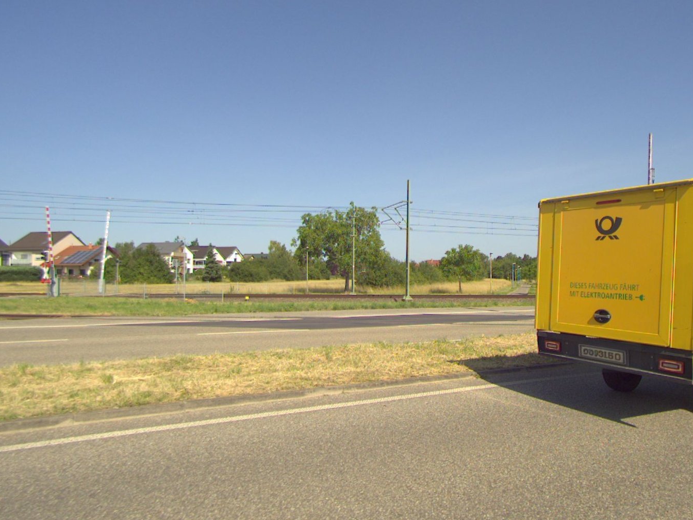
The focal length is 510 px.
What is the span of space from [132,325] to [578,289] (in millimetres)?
12477

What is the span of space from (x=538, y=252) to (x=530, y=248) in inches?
3.1

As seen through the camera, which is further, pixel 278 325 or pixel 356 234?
pixel 356 234

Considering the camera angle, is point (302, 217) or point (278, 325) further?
point (302, 217)

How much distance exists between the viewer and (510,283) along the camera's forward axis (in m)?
4.78

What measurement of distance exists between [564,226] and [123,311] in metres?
17.6

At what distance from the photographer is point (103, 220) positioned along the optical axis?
42942mm

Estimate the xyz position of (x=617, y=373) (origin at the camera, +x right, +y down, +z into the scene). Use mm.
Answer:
(2239, 901, 4131)

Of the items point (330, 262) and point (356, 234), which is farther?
point (330, 262)

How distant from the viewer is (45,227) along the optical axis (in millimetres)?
31998

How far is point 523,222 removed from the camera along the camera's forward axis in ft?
15.4

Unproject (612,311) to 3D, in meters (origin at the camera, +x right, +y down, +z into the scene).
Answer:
(2.07, 0.39, 3.90)

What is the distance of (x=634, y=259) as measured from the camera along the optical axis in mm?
4010

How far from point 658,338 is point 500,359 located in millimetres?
1356

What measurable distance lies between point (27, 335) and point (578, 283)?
1181cm

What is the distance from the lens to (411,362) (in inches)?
302

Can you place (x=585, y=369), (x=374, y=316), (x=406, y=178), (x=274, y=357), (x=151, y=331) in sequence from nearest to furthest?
(x=585, y=369)
(x=274, y=357)
(x=151, y=331)
(x=374, y=316)
(x=406, y=178)

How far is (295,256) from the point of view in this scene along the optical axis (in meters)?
55.1

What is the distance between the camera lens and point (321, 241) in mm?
54802

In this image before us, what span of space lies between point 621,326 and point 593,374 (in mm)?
464

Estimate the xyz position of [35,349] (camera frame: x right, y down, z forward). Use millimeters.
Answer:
(-5965, 1649, 9821)

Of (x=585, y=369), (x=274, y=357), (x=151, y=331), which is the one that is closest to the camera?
(x=585, y=369)

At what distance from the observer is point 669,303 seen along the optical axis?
4.27 metres
